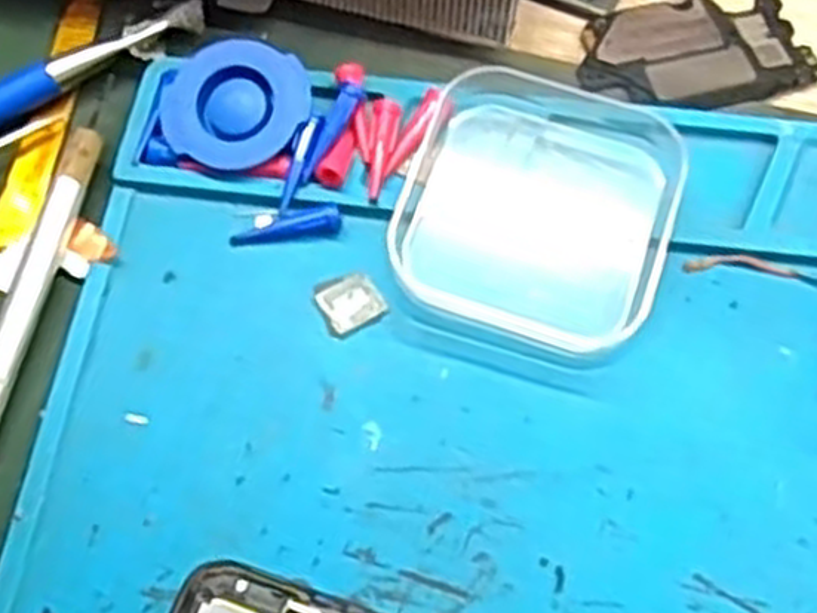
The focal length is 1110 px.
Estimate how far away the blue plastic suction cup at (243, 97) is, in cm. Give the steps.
Endpoints: (157, 105), (312, 105)
Physical span ~ 4.0 cm
Span in the image = 312 - 157 = 155 px
Depth = focal length * physical span / span in the image = 1110 * 4.0 / 155 = 28.6 cm
